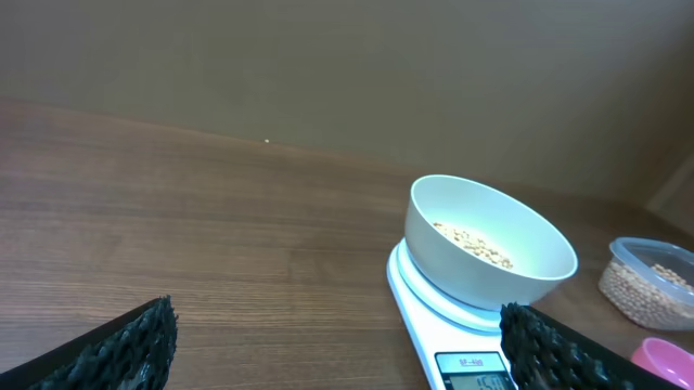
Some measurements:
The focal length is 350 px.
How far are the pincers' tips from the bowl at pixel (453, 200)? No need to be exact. about 0.35 meters
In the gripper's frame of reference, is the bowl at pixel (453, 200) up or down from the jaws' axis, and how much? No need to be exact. 0.12 meters down
